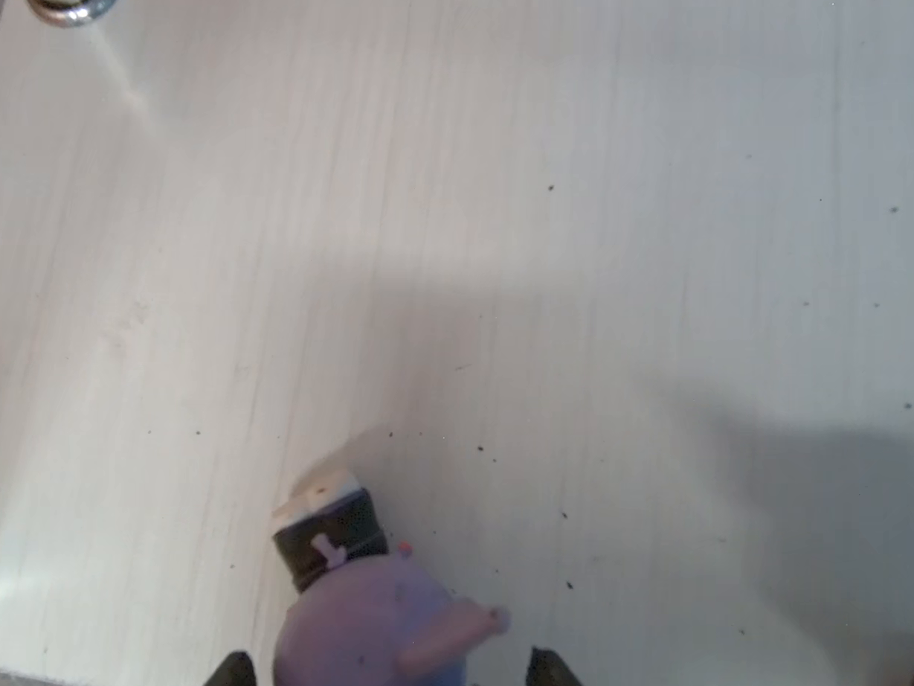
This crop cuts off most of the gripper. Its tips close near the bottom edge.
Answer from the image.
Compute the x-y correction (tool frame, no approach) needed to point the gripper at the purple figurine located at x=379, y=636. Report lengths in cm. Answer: 0.1 to the left and 1.4 up
